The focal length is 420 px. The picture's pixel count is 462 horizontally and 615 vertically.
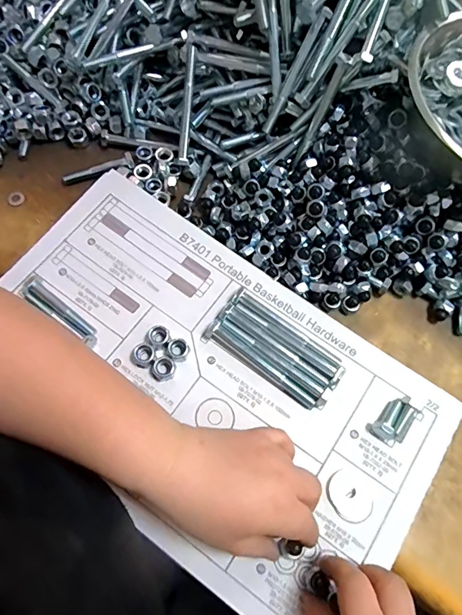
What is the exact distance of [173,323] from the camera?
35.7cm

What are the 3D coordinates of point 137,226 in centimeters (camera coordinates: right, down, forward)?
(-8.6, -7.5, 38.8)

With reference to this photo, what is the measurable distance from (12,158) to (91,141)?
80 millimetres

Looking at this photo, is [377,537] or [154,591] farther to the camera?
[377,537]

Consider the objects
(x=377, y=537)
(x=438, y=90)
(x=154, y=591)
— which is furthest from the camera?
(x=438, y=90)

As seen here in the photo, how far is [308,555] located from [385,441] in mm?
103

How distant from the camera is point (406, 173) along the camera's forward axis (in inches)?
14.40

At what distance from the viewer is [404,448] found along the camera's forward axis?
332 mm

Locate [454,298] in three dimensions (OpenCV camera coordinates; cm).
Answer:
(20.6, -0.8, 38.7)

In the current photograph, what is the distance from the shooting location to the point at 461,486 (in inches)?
13.42

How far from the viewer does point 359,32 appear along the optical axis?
35.6 cm

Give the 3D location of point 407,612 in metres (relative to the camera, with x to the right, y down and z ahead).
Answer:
(0.103, 0.178, 0.246)

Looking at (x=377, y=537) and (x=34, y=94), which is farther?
(x=34, y=94)

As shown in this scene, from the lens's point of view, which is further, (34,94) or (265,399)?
(34,94)

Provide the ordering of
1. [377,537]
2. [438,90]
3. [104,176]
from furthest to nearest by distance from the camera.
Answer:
[104,176], [438,90], [377,537]

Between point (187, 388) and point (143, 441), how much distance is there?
0.10 meters

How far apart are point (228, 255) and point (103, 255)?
0.369ft

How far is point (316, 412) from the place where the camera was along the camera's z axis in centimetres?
34.0

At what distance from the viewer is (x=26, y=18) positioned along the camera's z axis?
411 millimetres

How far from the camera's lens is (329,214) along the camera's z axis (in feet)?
1.26

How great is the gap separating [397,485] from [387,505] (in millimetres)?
17

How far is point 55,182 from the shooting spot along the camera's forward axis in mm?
415

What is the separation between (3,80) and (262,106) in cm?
25.9
